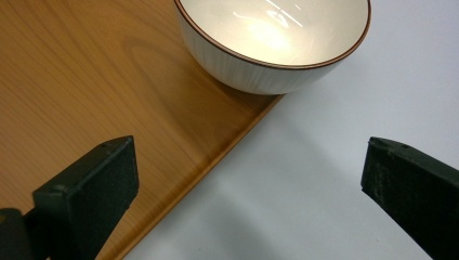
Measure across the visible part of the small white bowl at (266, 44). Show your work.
Real span ≈ 9.1 cm
Edges: (187, 47), (356, 47)
Span in pixels = 356 - 187 = 169 px
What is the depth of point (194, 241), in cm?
14.2
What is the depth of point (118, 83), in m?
0.165
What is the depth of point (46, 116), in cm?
15.1
